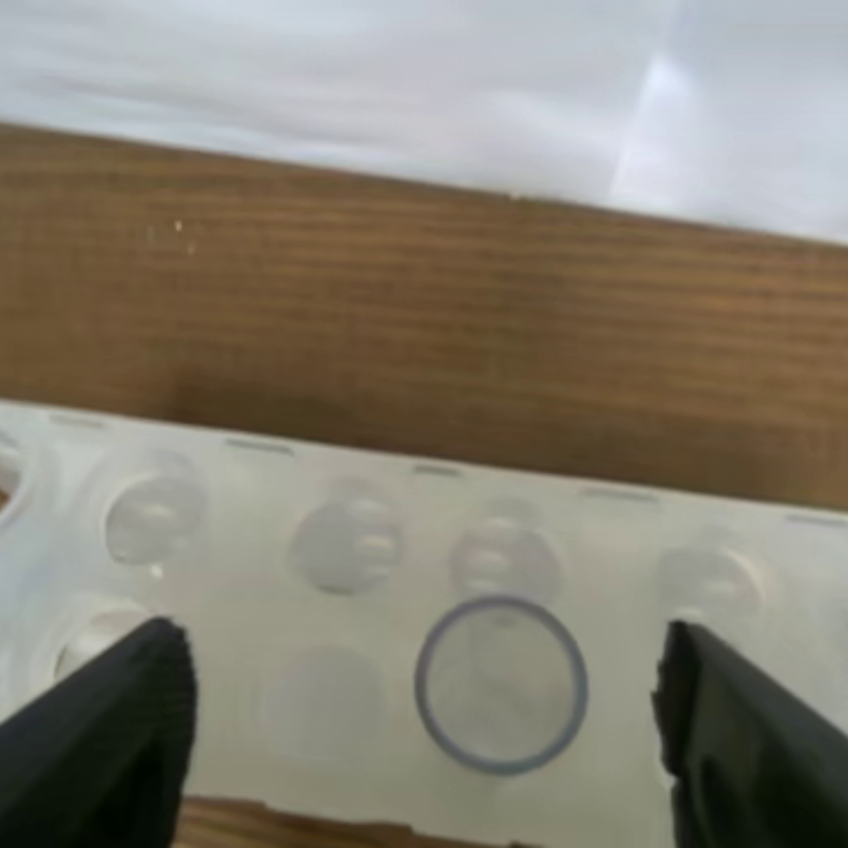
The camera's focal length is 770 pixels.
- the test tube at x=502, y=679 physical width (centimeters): 2.6
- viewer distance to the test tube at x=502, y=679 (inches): 4.6
